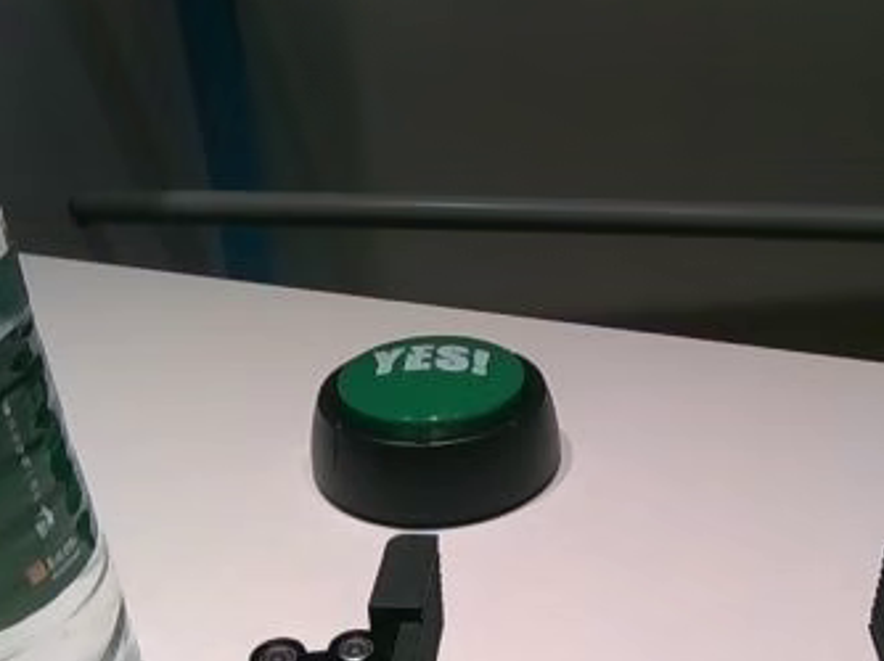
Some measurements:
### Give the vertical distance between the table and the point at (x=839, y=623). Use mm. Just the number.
0

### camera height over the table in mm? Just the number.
200

